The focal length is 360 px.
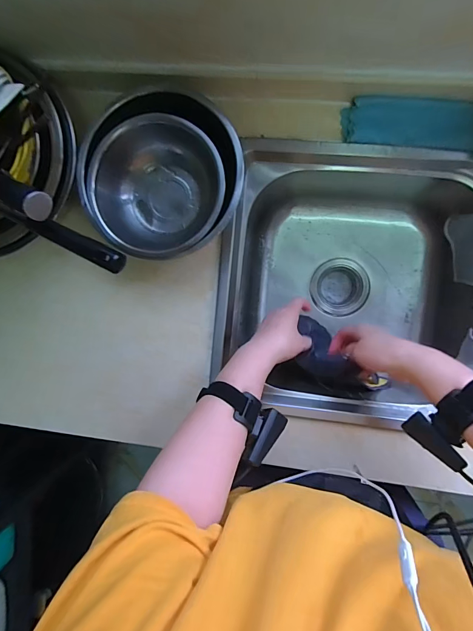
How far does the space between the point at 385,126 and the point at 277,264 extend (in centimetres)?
28.7

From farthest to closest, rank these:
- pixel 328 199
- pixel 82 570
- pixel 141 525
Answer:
1. pixel 328 199
2. pixel 141 525
3. pixel 82 570

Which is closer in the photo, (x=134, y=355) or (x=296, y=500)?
(x=296, y=500)

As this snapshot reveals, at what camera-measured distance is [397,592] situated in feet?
0.927

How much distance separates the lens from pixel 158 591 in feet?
0.808

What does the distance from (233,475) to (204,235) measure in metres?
0.293

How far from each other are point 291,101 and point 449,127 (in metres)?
0.212

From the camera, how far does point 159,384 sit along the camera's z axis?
55.9 centimetres

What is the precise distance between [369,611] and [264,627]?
0.274 feet

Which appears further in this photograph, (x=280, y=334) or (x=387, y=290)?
(x=387, y=290)

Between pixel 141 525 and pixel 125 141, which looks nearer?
pixel 141 525

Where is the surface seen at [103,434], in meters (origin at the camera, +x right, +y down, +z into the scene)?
(-0.223, 0.199, 0.596)

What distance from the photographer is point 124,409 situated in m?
0.576

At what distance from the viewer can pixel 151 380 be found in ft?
1.838

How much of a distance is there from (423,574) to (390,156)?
479 mm

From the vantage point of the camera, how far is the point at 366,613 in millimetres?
261

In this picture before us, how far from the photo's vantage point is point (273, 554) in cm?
30.8

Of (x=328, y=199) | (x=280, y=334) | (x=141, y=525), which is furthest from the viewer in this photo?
(x=328, y=199)

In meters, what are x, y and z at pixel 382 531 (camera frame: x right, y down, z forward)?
(0.148, 0.219, 0.362)

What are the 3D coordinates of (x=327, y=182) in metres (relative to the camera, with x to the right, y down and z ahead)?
(0.167, -0.244, 0.657)

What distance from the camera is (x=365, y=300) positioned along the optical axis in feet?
2.286

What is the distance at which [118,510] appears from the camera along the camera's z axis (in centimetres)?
32.3

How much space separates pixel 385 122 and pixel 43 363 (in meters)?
0.696
